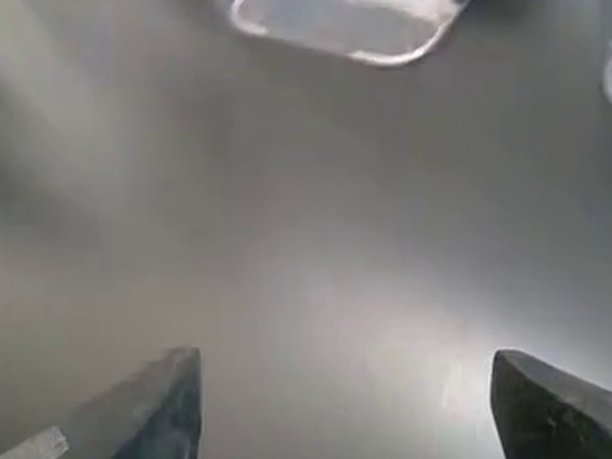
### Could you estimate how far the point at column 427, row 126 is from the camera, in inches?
12.6 in.

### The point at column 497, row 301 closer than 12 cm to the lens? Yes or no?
No.

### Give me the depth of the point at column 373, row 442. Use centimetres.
24.2 cm.

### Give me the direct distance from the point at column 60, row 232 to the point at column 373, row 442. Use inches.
8.7 in.

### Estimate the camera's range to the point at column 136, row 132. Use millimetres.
384 mm.

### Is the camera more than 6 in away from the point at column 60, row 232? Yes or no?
Yes.

